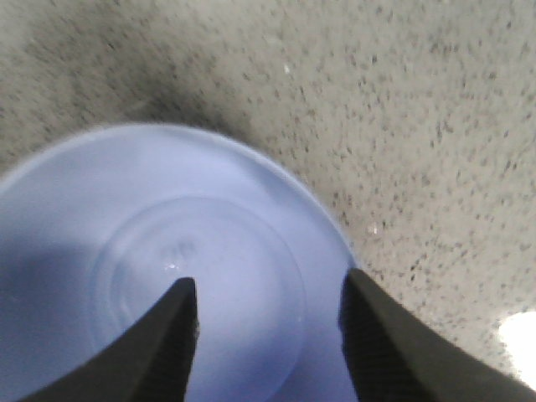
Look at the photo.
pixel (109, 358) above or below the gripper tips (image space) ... below
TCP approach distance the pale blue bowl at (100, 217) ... 75 mm
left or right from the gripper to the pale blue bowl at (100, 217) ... left
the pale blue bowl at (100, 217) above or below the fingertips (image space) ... above
